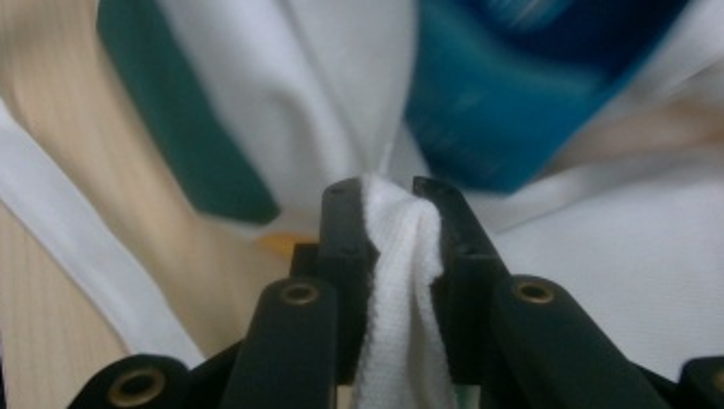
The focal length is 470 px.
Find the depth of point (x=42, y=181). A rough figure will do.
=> ~19 centimetres
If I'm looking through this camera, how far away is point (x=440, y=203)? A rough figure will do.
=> ~10 centimetres
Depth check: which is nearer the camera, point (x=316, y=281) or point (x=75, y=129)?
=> point (x=316, y=281)
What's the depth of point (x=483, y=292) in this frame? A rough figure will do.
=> ~8 centimetres
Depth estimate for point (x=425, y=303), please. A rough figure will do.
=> ~8 centimetres
